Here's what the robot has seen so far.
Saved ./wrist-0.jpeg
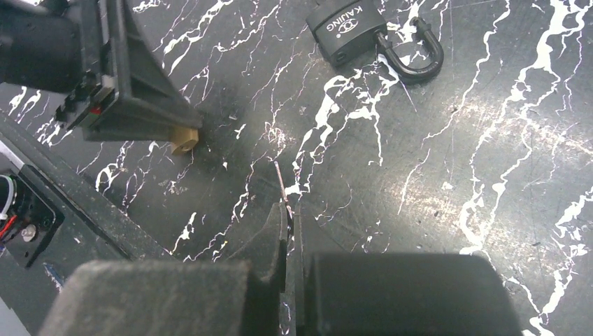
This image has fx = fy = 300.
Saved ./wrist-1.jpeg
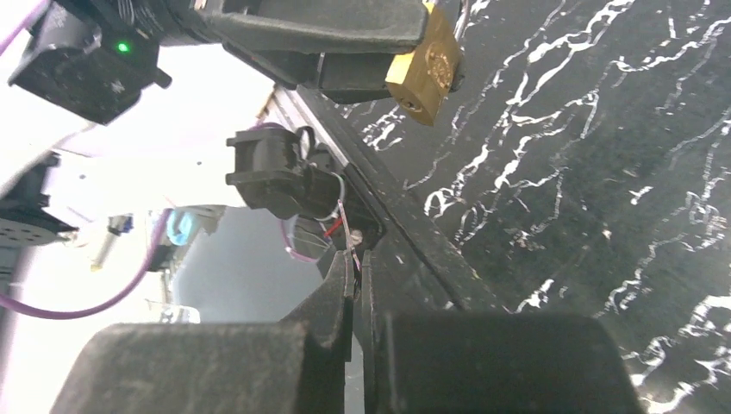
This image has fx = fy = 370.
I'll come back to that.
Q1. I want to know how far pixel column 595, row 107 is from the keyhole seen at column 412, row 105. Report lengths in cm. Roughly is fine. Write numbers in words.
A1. twenty-three centimetres

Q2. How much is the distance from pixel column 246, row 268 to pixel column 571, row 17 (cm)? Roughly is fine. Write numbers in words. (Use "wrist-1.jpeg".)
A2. fifty-five centimetres

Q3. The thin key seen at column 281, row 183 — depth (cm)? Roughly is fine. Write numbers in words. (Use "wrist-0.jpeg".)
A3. twenty-six centimetres

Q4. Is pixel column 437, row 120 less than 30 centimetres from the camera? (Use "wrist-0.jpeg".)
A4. yes

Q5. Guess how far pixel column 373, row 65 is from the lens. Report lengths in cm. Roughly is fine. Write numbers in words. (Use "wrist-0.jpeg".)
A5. twenty-six centimetres

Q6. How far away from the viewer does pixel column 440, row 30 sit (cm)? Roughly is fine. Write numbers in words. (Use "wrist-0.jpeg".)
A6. twenty-five centimetres

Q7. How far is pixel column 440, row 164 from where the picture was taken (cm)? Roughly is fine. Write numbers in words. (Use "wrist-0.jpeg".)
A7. twenty-two centimetres

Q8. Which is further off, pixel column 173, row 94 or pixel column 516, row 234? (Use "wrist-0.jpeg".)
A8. pixel column 173, row 94

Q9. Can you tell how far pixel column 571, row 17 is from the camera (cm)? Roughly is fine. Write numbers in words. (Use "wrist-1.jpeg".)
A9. thirty-three centimetres

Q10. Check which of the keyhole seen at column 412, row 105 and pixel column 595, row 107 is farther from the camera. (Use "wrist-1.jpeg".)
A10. pixel column 595, row 107

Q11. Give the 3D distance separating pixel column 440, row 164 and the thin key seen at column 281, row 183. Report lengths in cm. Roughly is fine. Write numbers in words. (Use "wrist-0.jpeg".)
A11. twelve centimetres

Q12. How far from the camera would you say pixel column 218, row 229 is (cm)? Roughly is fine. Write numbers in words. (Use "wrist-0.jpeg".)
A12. twenty-seven centimetres

